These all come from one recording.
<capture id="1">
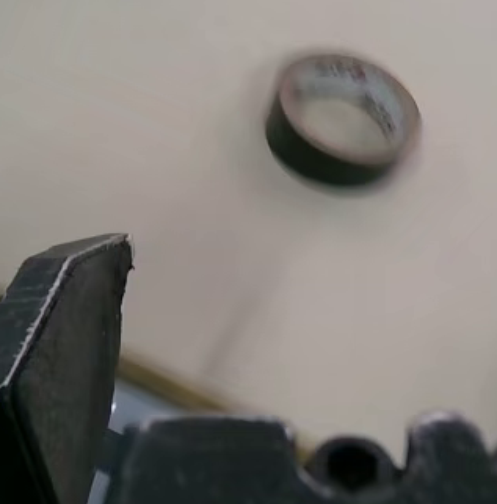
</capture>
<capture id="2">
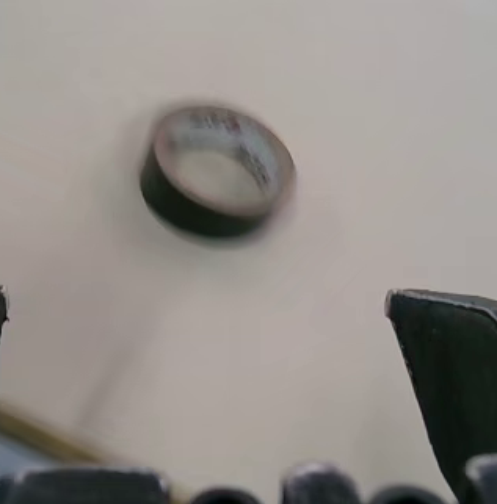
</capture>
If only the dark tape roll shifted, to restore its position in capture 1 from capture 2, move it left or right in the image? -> Right
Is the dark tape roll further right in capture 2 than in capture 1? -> No
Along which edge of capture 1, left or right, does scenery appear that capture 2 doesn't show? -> Left
